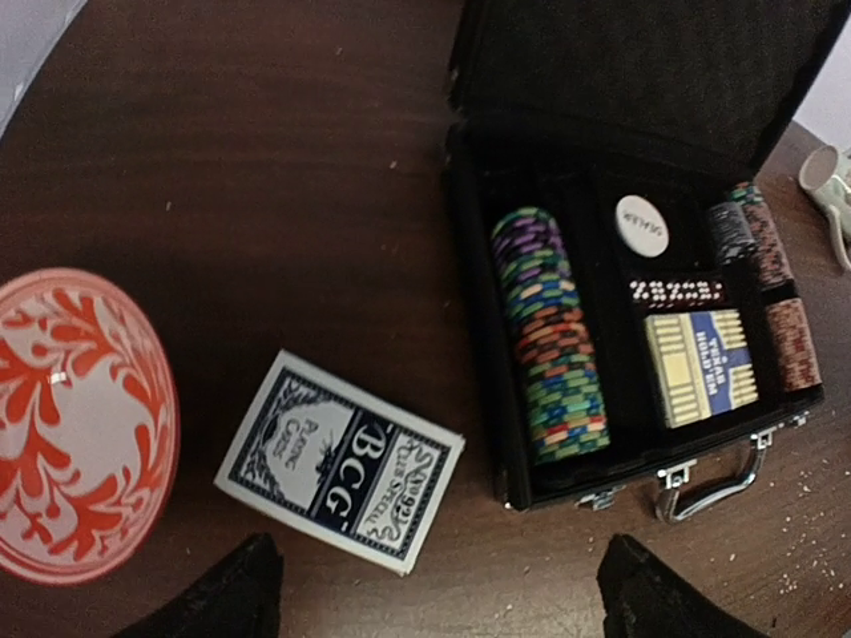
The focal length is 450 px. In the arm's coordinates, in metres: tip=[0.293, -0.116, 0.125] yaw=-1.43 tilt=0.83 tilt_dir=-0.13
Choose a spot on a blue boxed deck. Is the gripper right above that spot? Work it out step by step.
Blue boxed deck: pixel (342, 461)
Where the gripper would land: (381, 533)
Gap right in the image: about -0.017 m
Gap up in the image: about 0.030 m
Image right, in the arm's axes = (cos(yaw), sin(yaw)) = (cos(-1.43), sin(-1.43)) = (0.140, -0.990)
Image up, in the arm's axes = (-sin(yaw), cos(yaw)) = (0.990, 0.140)
Move = gap right * image right + gap up * image up = -0.017 * (0.140, -0.990) + 0.030 * (0.990, 0.140) = (0.027, 0.021) m
Target = tip + move = (0.293, -0.116) + (0.027, 0.021) = (0.320, -0.095) m
Length of the move = sqrt(0.027^2 + 0.021^2) = 0.034 m
Lined up (within 0.02 m)? 0.034 >= 0.02, so no
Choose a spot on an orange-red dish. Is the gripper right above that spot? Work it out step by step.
Orange-red dish: pixel (67, 425)
Where the gripper would land: (381, 533)
Gap right in the image: about -0.146 m
Gap up in the image: about 0.030 m
Image right, in the arm's axes = (cos(yaw), sin(yaw)) = (cos(-1.43), sin(-1.43)) = (0.140, -0.990)
Image up, in the arm's axes = (-sin(yaw), cos(yaw)) = (0.990, 0.140)
Move = gap right * image right + gap up * image up = -0.146 * (0.140, -0.990) + 0.030 * (0.990, 0.140) = (0.009, 0.149) m
Target = tip + move = (0.293, -0.116) + (0.009, 0.149) = (0.302, 0.033) m
Length of the move = sqrt(0.009^2 + 0.149^2) = 0.149 m
Lined up (within 0.02 m)? 0.149 >= 0.02, so no
